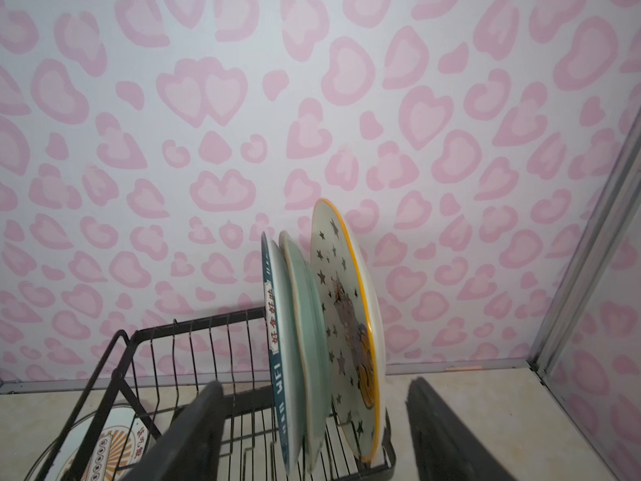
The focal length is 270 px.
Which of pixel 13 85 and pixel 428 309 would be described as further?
pixel 428 309

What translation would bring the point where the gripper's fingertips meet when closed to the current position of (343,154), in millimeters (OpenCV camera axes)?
(36, -170, 304)

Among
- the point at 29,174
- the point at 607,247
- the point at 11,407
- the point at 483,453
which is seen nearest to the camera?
the point at 483,453

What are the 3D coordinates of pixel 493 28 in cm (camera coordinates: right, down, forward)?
(21.2, -24.3, 33.6)

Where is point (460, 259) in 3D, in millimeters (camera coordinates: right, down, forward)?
(246, 32, 480)

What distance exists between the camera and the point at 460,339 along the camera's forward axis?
564 mm

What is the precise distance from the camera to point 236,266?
0.476 m

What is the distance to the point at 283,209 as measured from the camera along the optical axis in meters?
0.433

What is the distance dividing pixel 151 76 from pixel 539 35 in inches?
19.49

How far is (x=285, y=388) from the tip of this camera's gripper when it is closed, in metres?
0.078

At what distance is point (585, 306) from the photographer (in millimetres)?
489

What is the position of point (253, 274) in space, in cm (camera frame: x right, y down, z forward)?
(-12.2, 5.9, 48.4)

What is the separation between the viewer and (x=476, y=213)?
44.1cm

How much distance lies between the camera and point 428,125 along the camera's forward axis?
383 millimetres

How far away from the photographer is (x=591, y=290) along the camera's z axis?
47.4cm

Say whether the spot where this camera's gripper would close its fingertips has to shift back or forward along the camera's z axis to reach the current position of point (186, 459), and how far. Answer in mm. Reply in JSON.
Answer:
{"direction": "back", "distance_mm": 26}

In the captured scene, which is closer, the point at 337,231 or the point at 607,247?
the point at 337,231

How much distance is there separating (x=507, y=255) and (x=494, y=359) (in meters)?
0.246

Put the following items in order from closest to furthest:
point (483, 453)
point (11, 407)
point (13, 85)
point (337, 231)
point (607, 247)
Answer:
1. point (483, 453)
2. point (337, 231)
3. point (13, 85)
4. point (607, 247)
5. point (11, 407)

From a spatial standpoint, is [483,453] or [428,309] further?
[428,309]

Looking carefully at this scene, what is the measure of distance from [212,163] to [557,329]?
2.246ft

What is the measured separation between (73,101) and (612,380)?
92.0 centimetres

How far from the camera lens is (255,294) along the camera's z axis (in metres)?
0.503

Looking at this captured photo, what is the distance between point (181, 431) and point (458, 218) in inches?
18.27

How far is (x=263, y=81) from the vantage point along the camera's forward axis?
14.06 inches

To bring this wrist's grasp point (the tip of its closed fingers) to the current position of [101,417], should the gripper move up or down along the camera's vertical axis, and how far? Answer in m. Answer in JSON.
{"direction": "down", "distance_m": 0.109}

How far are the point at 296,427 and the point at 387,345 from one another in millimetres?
544
